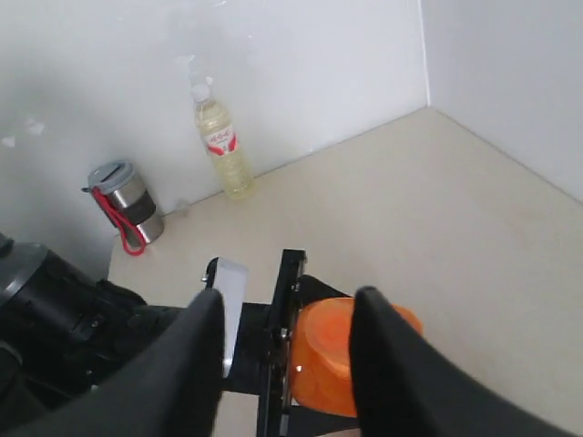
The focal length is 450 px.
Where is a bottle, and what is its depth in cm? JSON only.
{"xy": [225, 152], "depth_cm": 82.2}
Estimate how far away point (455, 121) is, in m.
0.92
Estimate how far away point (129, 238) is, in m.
0.86
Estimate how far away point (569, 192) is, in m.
0.65
